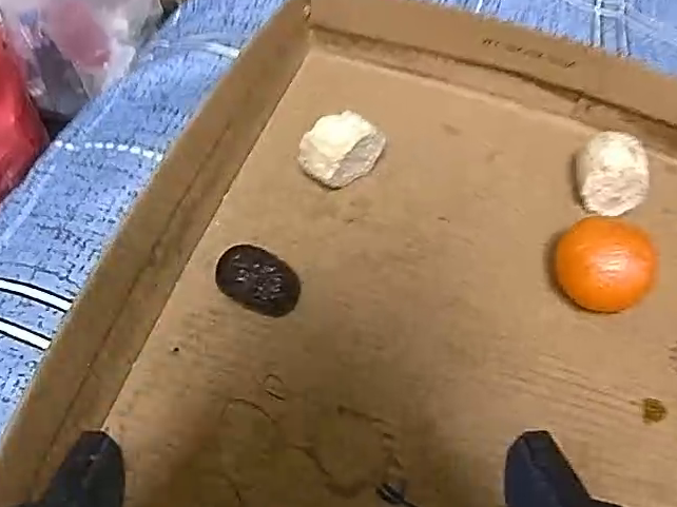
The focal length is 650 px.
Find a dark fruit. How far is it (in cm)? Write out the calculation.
Pixel: (264, 284)
Endpoints: (218, 260), (297, 299)
Size in pixels = √((297 - 218)² + (299 - 260)²) = 88 px
True size ≈ 2.8 cm
Distance from the camera = focal length · true size / size in pixels = 650 · 2.8 / 88 = 20.7 cm
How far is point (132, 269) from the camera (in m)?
0.190
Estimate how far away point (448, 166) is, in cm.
25.2
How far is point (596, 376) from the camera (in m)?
0.201
